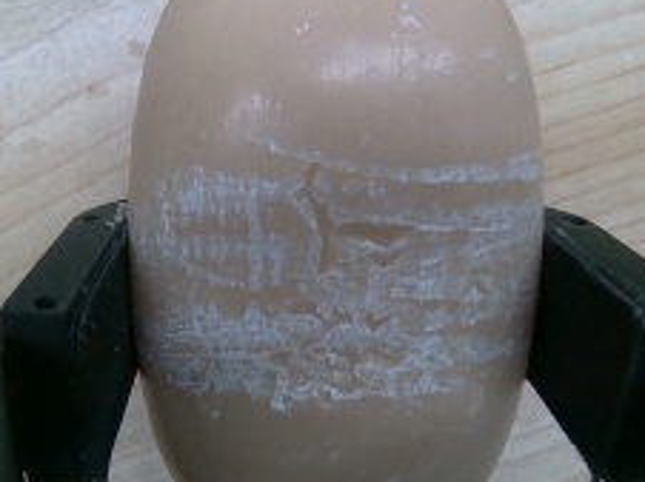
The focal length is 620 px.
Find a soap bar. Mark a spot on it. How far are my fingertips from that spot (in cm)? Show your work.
Where the fingertips would meet: pixel (315, 278), depth ≈ 11.4 cm
Soap bar: pixel (335, 218), depth ≈ 6.5 cm
Ahead = object depth - fingertip depth = 6.5 - 11.4 = -4.9 cm
Right of the fingertips ≈ -0.2 cm
Down from the fingertips ≈ -0.9 cm
Total distance = √(ahead² + right² + down²) = √((-4.9)² + (-0.2)² + (-0.9)²) = 5.0 cm
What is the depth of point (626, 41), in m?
0.126
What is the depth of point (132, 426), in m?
0.137
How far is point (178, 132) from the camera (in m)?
0.067
